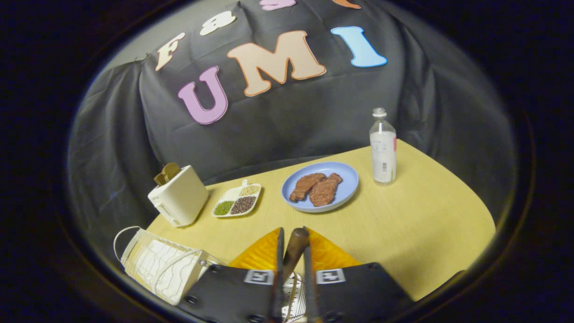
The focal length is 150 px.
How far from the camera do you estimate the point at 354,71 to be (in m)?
0.49

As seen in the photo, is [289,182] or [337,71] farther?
[337,71]

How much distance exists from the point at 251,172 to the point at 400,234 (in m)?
0.71

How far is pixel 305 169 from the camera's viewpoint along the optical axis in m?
0.46

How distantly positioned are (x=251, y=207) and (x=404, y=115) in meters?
0.77

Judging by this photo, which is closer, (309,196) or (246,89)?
(309,196)

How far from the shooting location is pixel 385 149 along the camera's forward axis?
294 mm

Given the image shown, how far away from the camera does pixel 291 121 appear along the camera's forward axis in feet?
2.08

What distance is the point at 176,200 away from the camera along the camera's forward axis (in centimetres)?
38.8

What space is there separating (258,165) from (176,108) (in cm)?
62.9

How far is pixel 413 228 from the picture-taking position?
6.96 inches

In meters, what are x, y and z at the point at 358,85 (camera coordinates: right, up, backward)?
(0.296, 0.377, -0.519)

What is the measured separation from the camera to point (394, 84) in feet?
1.52

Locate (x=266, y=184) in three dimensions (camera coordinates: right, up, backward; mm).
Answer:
(-68, -86, -493)

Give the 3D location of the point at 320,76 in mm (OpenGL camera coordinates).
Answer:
(133, 408, -530)

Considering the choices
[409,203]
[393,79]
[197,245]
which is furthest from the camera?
[393,79]

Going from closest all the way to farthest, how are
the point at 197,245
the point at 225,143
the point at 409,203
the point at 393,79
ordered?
1. the point at 409,203
2. the point at 197,245
3. the point at 393,79
4. the point at 225,143

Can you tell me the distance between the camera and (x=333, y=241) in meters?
0.23

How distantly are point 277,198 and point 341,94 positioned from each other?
0.53 meters

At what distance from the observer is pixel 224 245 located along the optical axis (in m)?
0.29

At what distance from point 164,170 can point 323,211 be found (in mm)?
549

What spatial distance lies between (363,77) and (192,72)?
2.751 feet

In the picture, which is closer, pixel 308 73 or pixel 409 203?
pixel 409 203
